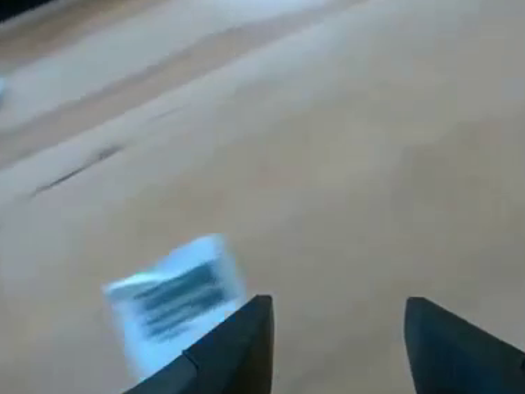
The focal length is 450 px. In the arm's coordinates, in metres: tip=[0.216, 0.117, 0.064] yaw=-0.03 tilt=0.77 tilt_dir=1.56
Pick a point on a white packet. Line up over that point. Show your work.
White packet: pixel (171, 301)
Where the gripper would land: (336, 364)
Offset right in the image ≈ -0.067 m
Offset up in the image ≈ 0.025 m
Image right, in the arm's axes = (cos(yaw), sin(yaw)) = (cos(-0.03), sin(-0.03)) = (1.000, -0.030)
Image up, in the arm's axes = (-sin(yaw), cos(yaw)) = (0.030, 1.000)
Move = offset right * image right + offset up * image up = -0.067 * (1.000, -0.030) + 0.025 * (0.030, 1.000) = (-0.066, 0.027) m
New position = tip + move = (0.216, 0.117) + (-0.066, 0.027) = (0.150, 0.144) m
Length of the move = sqrt((-0.066)^2 + 0.027^2) = 0.071 m
Lined up already (within 0.02 m)? 0.071 >= 0.02, so no
